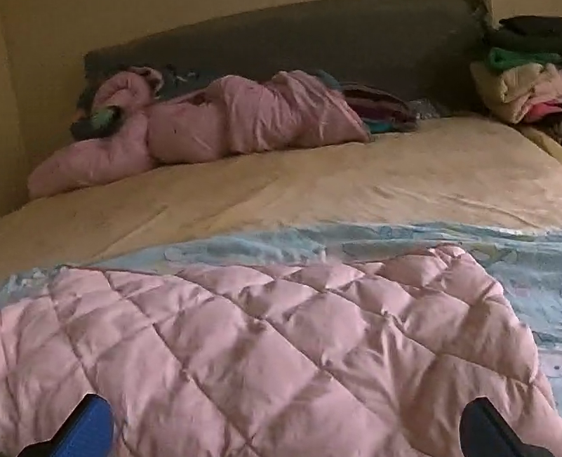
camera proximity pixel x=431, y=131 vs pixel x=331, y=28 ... pixel x=431, y=131
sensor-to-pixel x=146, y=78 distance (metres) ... 1.72
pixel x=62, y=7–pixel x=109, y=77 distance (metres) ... 1.11
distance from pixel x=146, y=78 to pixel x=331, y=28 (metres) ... 0.90
